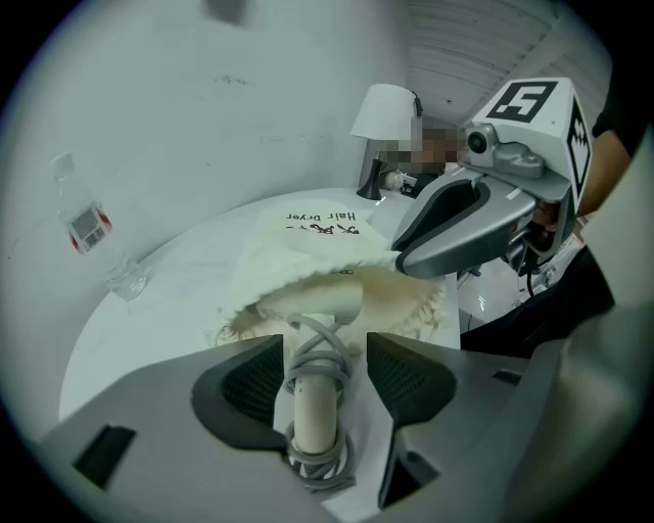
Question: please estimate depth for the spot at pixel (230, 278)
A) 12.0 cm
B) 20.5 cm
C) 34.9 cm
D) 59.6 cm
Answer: B)

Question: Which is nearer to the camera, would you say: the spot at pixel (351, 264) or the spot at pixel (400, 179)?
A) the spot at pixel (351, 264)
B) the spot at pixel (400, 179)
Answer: A)

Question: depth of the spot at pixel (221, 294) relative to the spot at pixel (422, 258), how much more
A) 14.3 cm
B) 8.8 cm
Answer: B)

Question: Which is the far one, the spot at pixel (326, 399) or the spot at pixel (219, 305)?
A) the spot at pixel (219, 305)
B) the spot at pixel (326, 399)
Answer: A)

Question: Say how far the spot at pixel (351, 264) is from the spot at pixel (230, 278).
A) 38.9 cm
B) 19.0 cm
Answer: B)

